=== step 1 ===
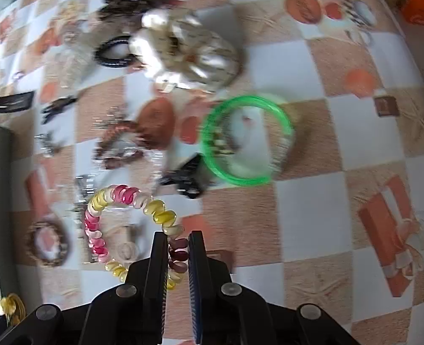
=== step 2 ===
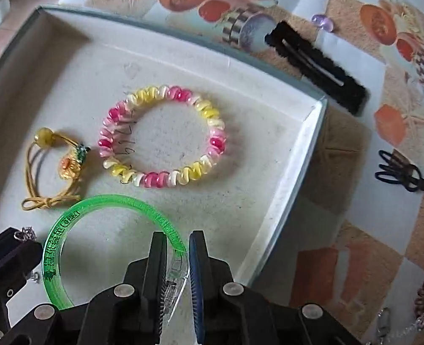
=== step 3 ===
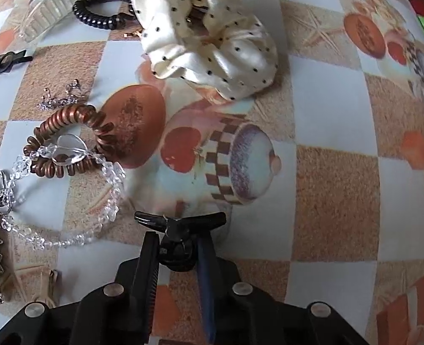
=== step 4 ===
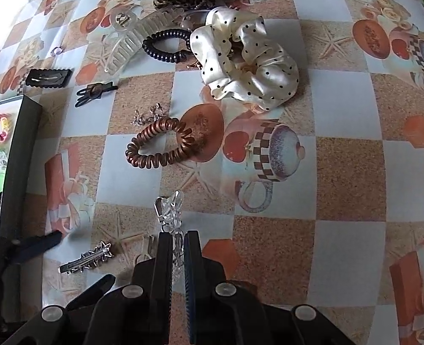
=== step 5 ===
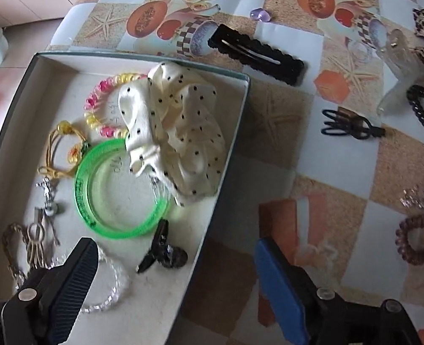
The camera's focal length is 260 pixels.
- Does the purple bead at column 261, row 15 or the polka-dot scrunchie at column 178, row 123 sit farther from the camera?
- The purple bead sits farther back.
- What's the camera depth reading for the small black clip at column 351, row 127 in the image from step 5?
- Approximately 18.1 centimeters.
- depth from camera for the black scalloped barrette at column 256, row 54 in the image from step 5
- The black scalloped barrette at column 256, row 54 in the image from step 5 sits about 20.2 centimeters away.
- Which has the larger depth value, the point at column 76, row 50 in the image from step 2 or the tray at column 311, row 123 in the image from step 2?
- I think the point at column 76, row 50 in the image from step 2.
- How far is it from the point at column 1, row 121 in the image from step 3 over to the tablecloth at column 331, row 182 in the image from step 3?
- 22.2 centimeters or so.
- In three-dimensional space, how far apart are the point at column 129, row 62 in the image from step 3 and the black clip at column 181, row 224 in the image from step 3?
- Approximately 10.9 centimeters.
